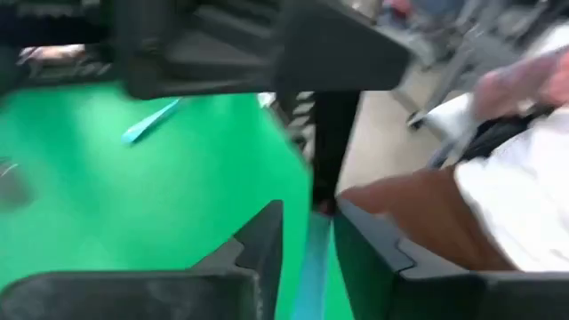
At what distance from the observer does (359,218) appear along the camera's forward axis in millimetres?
86

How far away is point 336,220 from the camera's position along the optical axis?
3.97 inches

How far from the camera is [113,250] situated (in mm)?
300

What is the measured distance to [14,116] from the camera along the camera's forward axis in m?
0.40

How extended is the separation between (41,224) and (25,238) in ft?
0.06

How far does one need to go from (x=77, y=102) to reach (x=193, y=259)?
1.052 feet

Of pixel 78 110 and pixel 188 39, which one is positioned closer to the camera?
pixel 188 39

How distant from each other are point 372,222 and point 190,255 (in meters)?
0.28

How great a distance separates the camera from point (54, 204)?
12.67 inches

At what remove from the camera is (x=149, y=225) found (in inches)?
12.87

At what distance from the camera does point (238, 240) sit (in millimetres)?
71

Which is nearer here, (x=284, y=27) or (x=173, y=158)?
(x=284, y=27)

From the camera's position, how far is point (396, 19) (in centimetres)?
304.1

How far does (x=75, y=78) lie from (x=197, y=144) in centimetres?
23.4

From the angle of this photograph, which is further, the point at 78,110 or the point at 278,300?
the point at 78,110

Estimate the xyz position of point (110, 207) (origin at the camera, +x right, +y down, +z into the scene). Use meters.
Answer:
(-0.204, 0.052, 0.332)

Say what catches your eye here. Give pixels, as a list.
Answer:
- light blue handle [310,266]

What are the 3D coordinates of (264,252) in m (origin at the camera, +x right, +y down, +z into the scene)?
(-0.005, 0.020, 0.065)
